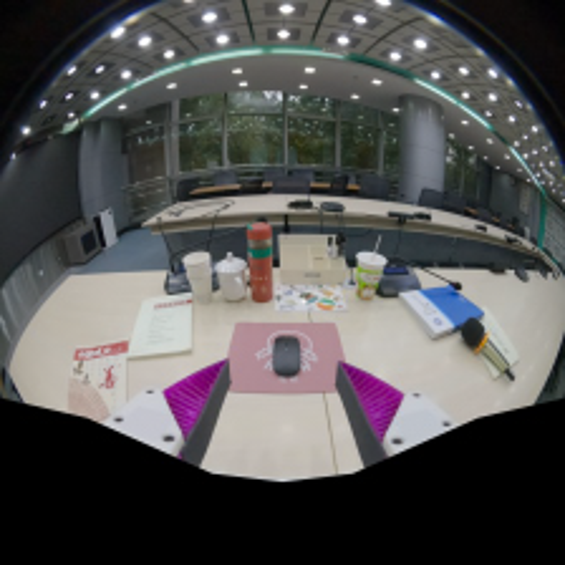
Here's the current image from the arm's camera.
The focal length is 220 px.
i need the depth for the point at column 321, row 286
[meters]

Somewhere near 0.722m.

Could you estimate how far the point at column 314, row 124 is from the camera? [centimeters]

Estimated at 425.5cm.

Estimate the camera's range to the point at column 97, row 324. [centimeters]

Depth: 51.6cm.

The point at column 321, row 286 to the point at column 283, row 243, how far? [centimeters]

About 20.4cm apart.

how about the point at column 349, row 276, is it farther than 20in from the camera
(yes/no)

yes

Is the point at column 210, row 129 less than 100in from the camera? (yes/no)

no

